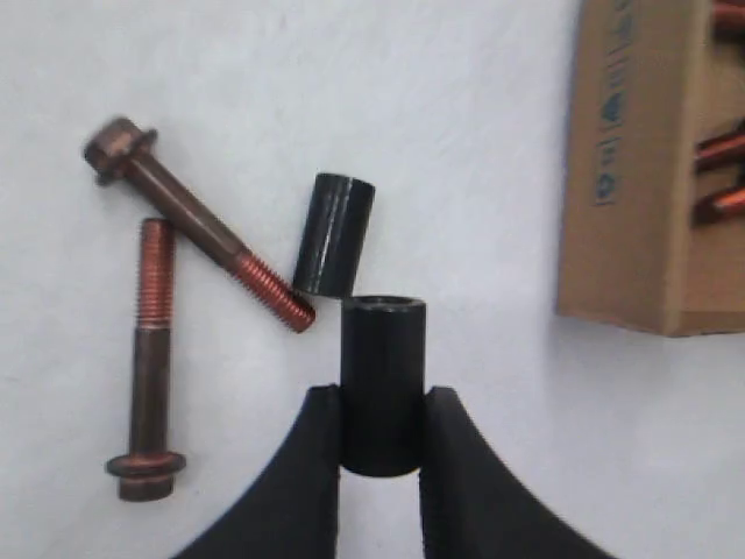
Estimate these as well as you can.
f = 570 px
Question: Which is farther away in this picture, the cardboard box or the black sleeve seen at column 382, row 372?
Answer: the cardboard box

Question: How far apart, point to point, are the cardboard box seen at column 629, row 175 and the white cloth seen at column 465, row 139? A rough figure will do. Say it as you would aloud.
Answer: two inches

